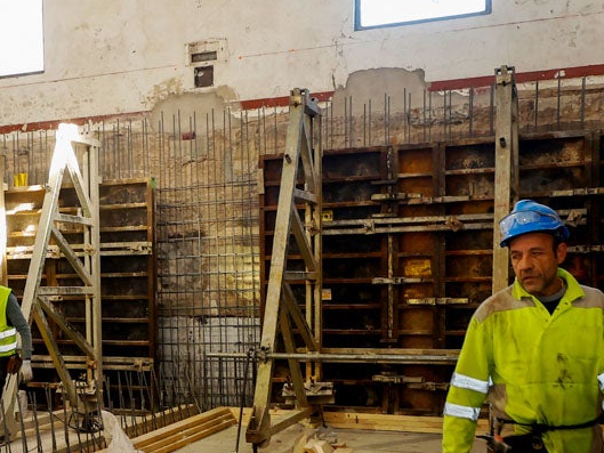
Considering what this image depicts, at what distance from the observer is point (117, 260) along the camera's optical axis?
10.5 m

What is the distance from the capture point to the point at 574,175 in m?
8.80

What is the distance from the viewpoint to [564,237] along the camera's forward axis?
3231mm

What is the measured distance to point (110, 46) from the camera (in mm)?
10899

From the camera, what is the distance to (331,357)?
691cm

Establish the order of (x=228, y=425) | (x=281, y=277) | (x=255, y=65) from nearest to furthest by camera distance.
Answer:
(x=281, y=277) < (x=228, y=425) < (x=255, y=65)

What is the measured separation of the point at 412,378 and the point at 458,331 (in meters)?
0.70

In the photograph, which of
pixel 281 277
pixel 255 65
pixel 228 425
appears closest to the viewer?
pixel 281 277

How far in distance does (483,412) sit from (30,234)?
19.2 feet

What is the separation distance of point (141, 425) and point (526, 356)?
519 centimetres

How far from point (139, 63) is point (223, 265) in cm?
278

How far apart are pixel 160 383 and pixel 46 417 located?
1.49 meters

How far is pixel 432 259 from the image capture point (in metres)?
9.07

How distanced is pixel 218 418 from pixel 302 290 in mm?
2059

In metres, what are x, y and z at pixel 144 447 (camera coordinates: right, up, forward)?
(-1.33, -1.86, 6.86)

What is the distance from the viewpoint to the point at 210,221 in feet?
33.6

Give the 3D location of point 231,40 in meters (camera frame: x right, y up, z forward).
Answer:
(-0.87, 2.18, 10.36)

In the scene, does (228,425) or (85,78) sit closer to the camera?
(228,425)

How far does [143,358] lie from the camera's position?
996 centimetres

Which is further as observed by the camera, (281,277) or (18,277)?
(18,277)

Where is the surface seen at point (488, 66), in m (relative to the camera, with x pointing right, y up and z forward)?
(1.96, 1.66, 9.45)

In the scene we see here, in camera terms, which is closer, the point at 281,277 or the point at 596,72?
the point at 281,277

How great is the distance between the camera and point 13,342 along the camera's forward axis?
265 inches
